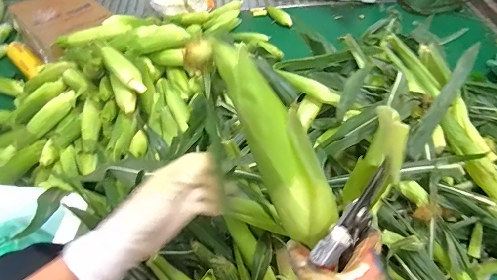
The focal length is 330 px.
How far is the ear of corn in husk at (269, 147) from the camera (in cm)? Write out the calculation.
Edges: (205, 40), (323, 237)
Actual span ≈ 23.5 cm
Apparent span = √((323 − 205)² + (237 − 40)²) = 230 px
Depth = focal length × actual span / apparent span = 330 × 23.5 / 230 = 33.7 cm
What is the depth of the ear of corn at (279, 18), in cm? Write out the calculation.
Edges: (267, 7), (292, 24)
Actual span ≈ 15.9 cm
Apparent span = √((292 − 267)² + (24 − 7)²) = 30 px
Depth = focal length × actual span / apparent span = 330 × 15.9 / 30 = 174.9 cm
